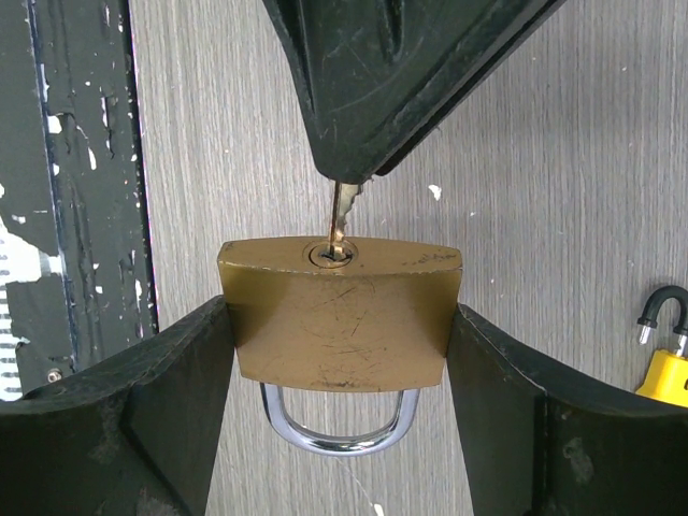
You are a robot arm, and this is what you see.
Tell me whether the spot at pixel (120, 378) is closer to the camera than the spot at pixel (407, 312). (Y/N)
Y
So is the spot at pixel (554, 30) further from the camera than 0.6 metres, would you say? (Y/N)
N
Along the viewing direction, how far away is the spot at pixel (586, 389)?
0.079 metres
